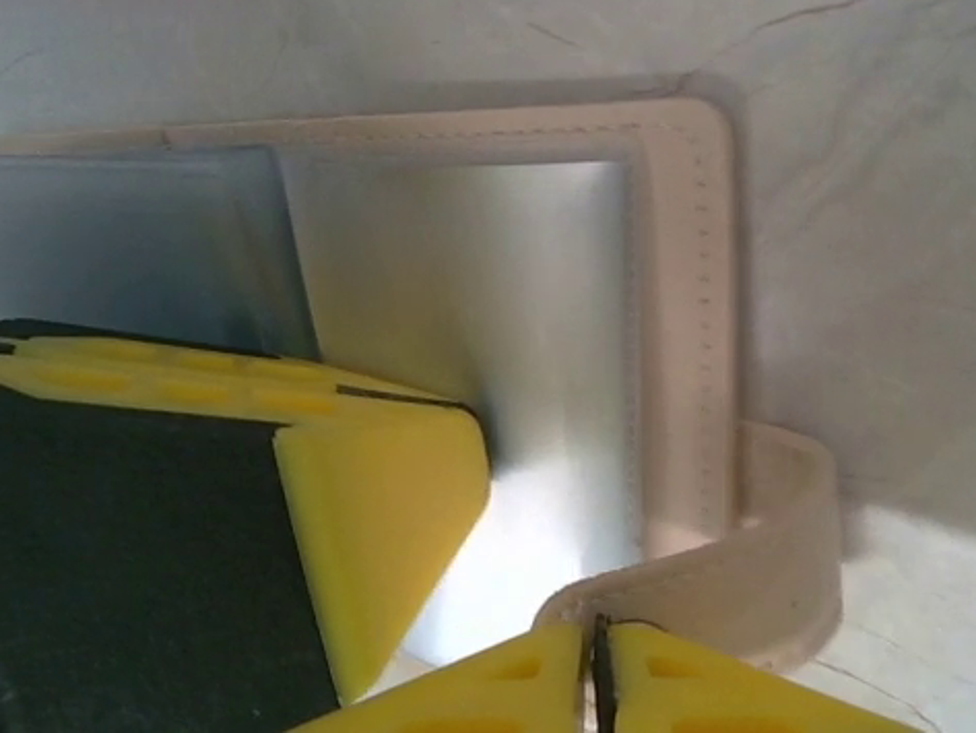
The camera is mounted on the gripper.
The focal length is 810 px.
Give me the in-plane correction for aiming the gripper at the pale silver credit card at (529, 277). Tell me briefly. That's 0.4 in to the left and 1.3 in up.
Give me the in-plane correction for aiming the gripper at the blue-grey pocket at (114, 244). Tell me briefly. That's 3.4 in to the left and 1.0 in up.
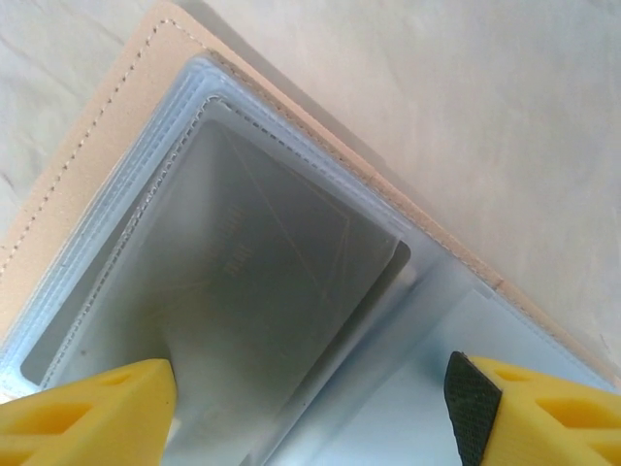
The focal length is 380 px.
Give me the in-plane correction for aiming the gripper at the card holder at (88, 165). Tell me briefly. That's 2.1 in to the left and 1.9 in up.
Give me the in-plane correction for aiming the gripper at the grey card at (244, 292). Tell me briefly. That's 0.6 in to the left and 0.8 in up.
